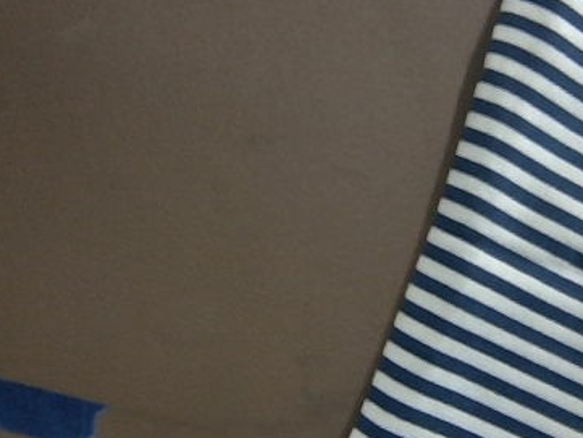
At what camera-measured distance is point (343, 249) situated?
0.17 meters

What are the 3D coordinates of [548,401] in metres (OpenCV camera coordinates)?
(0.058, 0.041, 0.169)

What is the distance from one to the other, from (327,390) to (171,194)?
2.19 inches

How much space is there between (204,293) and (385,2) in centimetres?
7.6

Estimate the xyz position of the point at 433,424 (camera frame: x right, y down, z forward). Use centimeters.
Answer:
(3.2, 4.6, 16.9)

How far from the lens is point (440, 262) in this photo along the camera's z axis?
17.0 cm

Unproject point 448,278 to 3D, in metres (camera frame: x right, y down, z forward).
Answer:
(0.036, 0.014, 0.170)

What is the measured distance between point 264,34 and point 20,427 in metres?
0.10

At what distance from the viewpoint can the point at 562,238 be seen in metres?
0.17

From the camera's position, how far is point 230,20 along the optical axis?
165 mm

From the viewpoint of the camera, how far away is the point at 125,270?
169 mm

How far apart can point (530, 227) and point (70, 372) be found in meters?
0.11

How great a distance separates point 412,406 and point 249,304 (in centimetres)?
4.3

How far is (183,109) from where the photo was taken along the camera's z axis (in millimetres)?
167

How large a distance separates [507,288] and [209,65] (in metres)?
0.08

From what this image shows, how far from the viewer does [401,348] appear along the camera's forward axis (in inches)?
6.68

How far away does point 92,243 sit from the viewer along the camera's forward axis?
0.17 meters

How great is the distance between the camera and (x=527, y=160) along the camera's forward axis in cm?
17.0
